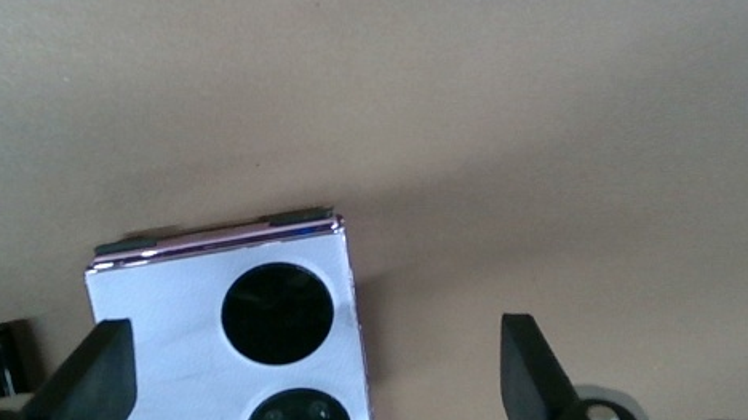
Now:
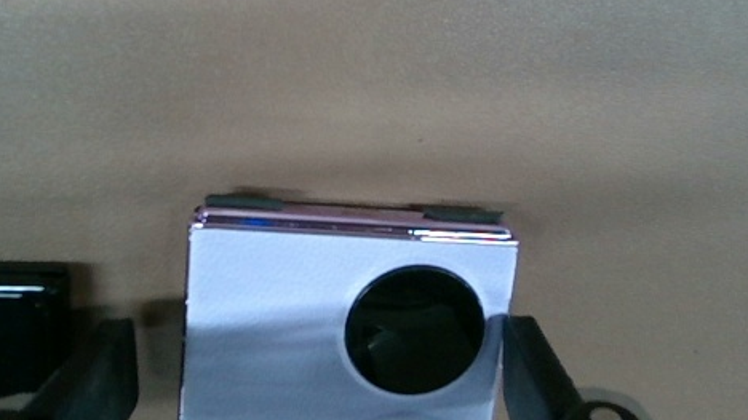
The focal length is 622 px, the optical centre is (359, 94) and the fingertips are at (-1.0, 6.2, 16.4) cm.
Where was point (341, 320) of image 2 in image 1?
[218, 319]
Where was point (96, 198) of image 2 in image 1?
[18, 268]
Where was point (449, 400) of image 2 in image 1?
[321, 361]
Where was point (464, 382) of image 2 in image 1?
[328, 345]
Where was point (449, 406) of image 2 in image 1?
[323, 366]
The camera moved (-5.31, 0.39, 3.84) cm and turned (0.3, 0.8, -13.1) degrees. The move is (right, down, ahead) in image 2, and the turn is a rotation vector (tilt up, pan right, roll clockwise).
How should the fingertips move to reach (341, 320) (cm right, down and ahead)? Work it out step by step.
In image 1: (218, 319)
Lens distortion: small
Without the rotation = (218, 319) rotated by (-0.3, -0.8, 13.1) degrees = (161, 284)
Shift in x = 161 - 341 = -180 px
Pixels from centre = 161 - 359 = -198 px
Depth = (focal length · move right - pixels from centre · move ahead) / shift = (622 · (-5.31) - (-198) · 3.84) / (-180) = (-3302.82 - (-760.32)) / (-180) = -2542.5 / (-180) = 14.1 cm
Right of the camera = (x - centre x) · depth / focal length = (341 - 359) · 14.1 / 622 = -0.4 cm
Down from the camera = (y - centre y) · depth / focal length = (320 - 94) · 14.1 / 622 = 5.1 cm
From the fingertips = (right, down, depth) - fingertips = (-0.4, 5.1, 14.1) - (-1.0, 6.2, 16.4) = (0.6, -1.1, -2.3) cm
Would the fingertips close on that exact spot? maybe
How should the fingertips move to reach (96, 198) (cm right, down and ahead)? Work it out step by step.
In image 1: (18, 268)
Lens distortion: small
Without the rotation = (18, 268) rotated by (-0.3, -0.8, 13.1) degrees = (-25, 189)
Shift in x = -25 - 96 = -121 px
Pixels from centre = -25 - 359 = -384 px
Depth = (focal length · move right - pixels from centre · move ahead) / shift = (622 · (-5.31) - (-384) · 3.84) / (-121) = (-3302.82 - (-1474.56)) / (-121) = -1828.26 / (-121) = 15.1 cm
Right of the camera = (x - centre x) · depth / focal length = (96 - 359) · 15.1 / 622 = -6.4 cm
Down from the camera = (y - centre y) · depth / focal length = (198 - 94) · 15.1 / 622 = 2.5 cm
From the fingertips = (right, down, depth) - fingertips = (-6.4, 2.5, 15.1) - (-1.0, 6.2, 16.4) = (-5.4, -3.7, -1.3) cm
Would the fingertips close on that exact spot? no
